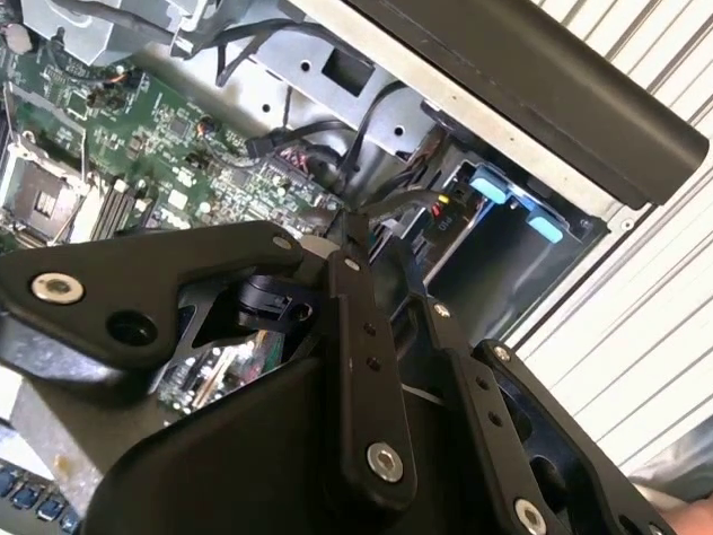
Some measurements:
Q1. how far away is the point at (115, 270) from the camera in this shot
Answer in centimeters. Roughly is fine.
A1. 7 cm

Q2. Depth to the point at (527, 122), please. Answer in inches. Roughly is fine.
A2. 7 in

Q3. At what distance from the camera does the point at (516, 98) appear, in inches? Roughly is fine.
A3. 7 in

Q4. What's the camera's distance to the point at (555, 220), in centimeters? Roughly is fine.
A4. 20 cm

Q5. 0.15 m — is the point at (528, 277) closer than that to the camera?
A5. no

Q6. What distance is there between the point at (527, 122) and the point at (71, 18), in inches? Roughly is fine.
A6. 10 in

